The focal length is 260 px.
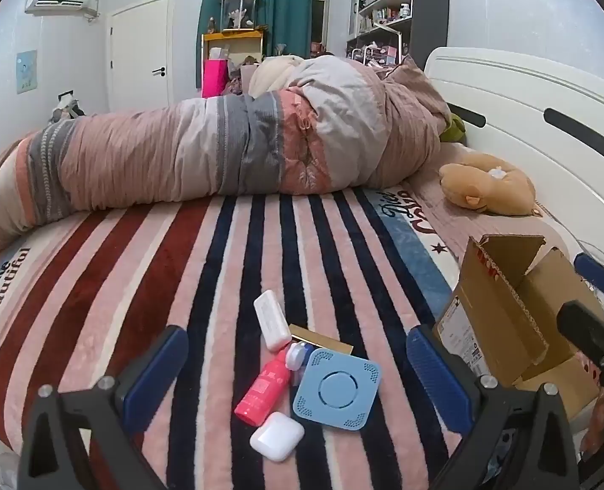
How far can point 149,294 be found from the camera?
35.5 centimetres

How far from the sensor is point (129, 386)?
61mm

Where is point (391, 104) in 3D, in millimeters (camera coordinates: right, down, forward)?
(222, -348, 545)

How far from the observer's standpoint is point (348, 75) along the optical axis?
1.672 ft

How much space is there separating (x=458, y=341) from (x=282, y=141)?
1.692ft

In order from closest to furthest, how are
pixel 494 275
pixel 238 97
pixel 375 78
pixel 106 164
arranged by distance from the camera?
pixel 494 275, pixel 106 164, pixel 375 78, pixel 238 97

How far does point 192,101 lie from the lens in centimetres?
54.3

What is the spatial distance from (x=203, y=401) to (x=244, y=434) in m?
0.060

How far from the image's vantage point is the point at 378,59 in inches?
65.16

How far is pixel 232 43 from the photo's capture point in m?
1.991

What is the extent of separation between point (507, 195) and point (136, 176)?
0.847 m

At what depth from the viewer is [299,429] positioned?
8.60 inches

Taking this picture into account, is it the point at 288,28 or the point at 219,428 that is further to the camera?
the point at 288,28

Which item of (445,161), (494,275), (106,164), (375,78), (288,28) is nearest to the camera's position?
(494,275)

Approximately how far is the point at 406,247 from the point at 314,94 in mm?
403

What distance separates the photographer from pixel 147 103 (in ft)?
7.633

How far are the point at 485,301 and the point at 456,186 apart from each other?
14.68 inches

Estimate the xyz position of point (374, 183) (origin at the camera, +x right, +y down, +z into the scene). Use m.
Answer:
(0.202, -0.171, 0.690)

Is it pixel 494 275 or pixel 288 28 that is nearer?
pixel 494 275

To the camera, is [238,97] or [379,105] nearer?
[379,105]

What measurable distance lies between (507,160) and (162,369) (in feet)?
3.461

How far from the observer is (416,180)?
0.696m

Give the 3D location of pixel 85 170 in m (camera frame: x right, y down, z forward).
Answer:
(-0.503, -0.179, 0.430)
